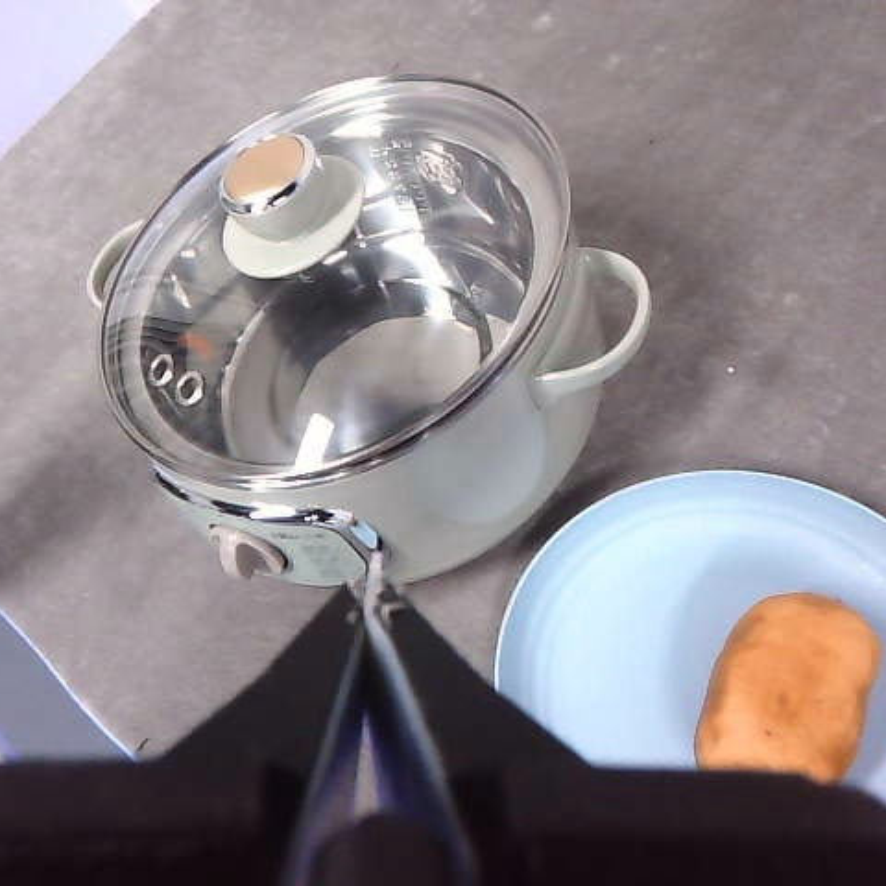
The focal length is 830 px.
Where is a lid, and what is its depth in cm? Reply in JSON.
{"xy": [344, 272], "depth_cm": 50.3}
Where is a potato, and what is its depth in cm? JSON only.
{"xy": [794, 672], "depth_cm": 31.9}
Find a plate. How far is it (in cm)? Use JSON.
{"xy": [619, 619], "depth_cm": 39.7}
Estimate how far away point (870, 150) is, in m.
0.491
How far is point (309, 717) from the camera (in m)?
0.087
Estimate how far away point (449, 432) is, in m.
0.336
